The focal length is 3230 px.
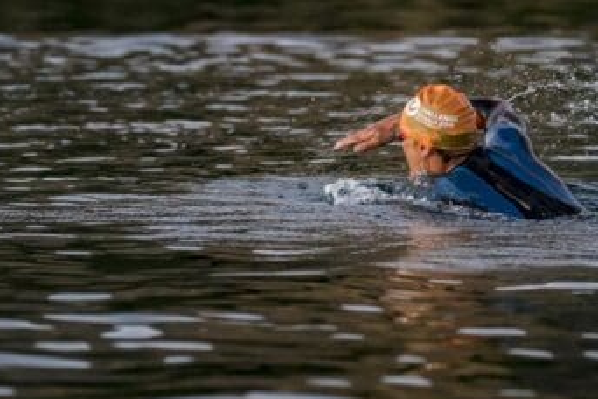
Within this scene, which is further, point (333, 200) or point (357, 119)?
point (357, 119)

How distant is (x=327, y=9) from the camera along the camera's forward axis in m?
45.3

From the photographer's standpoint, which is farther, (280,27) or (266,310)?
(280,27)

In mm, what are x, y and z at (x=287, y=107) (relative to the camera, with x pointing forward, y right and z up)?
(29158, -103, 828)

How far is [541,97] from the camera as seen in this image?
29860 mm

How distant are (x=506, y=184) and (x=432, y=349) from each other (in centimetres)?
476

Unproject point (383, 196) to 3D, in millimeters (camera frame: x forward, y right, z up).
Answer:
(20530, 538, 17)

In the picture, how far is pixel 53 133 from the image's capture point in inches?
1036

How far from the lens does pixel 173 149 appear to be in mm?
24626

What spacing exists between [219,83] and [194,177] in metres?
9.96

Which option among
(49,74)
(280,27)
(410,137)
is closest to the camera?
(410,137)

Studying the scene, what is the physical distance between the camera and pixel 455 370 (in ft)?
45.9

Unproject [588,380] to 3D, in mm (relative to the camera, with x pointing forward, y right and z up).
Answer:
(13731, 1226, -767)

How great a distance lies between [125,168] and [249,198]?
7.67 feet

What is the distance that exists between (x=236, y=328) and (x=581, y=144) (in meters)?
10.5

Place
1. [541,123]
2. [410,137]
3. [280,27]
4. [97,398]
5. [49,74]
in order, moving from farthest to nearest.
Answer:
[280,27] > [49,74] > [541,123] > [410,137] > [97,398]

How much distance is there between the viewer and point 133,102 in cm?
2977

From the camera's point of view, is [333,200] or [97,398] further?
[333,200]

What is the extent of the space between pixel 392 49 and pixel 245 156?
1367 cm

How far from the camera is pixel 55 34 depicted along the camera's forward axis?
40195mm

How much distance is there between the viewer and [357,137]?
19698mm

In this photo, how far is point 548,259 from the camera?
17.6 metres

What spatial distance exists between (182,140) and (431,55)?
1130 cm
